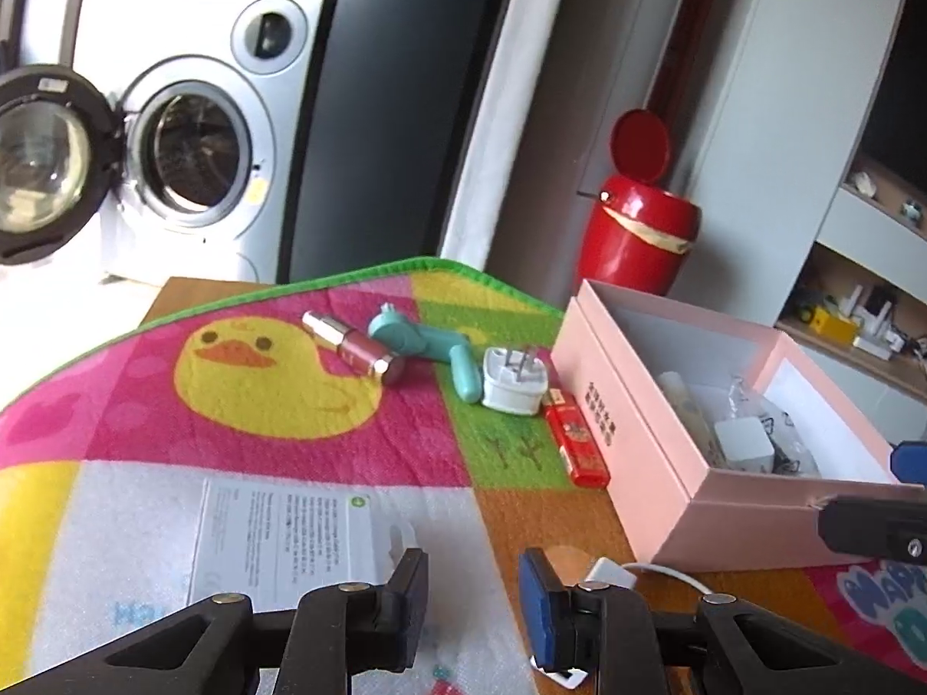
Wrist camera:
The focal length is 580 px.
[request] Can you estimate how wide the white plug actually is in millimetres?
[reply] Approximately 40 millimetres.
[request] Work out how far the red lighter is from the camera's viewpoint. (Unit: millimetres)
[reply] Looks like 333 millimetres.
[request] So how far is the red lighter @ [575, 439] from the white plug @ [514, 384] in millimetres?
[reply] Approximately 49 millimetres.
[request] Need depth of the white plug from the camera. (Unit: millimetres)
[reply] 344 millimetres or so.
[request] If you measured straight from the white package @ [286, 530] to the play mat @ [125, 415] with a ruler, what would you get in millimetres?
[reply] 128 millimetres
